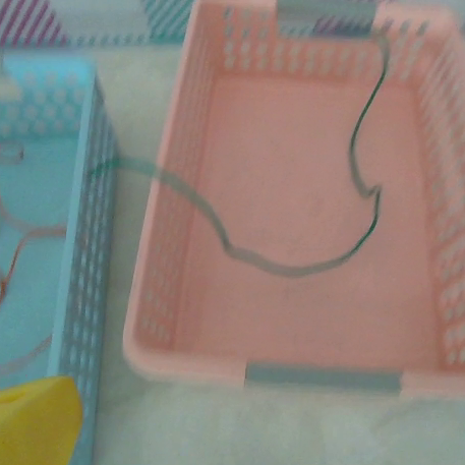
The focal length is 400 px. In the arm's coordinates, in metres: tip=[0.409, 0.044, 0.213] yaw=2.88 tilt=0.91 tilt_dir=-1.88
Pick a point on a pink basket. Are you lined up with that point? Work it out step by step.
Pink basket: pixel (416, 310)
Where the gripper would land, going straight down: (261, 423)
Gap right in the image ≈ 0.116 m
Gap up in the image ≈ 0.078 m
Image right, in the arm's axes = (cos(yaw), sin(yaw)) = (cos(2.88), sin(2.88)) = (-0.966, 0.259)
Image up, in the arm's axes = (-sin(yaw), cos(yaw)) = (-0.259, -0.966)
Move = gap right × image right + gap up × image up = 0.116 × (-0.966, 0.259) + 0.078 × (-0.259, -0.966) = (-0.132, -0.045) m
Goal = tip + move = (0.409, 0.044) + (-0.132, -0.045) = (0.277, -0.001) m
Length of the move = √((-0.132)² + (-0.045)²) = 0.139 m
Lined up (within 0.02 m)? 0.139 ≥ 0.02, so no
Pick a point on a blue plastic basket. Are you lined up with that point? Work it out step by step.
Blue plastic basket: pixel (57, 117)
Where the gripper would land, going straight down: (261, 423)
Gap right in the image ≈ -0.168 m
Gap up in the image ≈ 0.225 m
Image right, in the arm's axes = (cos(yaw), sin(yaw)) = (cos(2.88), sin(2.88)) = (-0.966, 0.259)
Image up, in the arm's axes = (-sin(yaw), cos(yaw)) = (-0.259, -0.966)
Move = gap right × image right + gap up × image up = -0.168 × (-0.966, 0.259) + 0.225 × (-0.259, -0.966) = (0.104, -0.261) m
Goal = tip + move = (0.409, 0.044) + (0.104, -0.261) = (0.513, -0.217) m
Length of the move = √(0.104² + (-0.261)²) = 0.281 m
Lined up (within 0.02 m)? 0.281 ≥ 0.02, so no
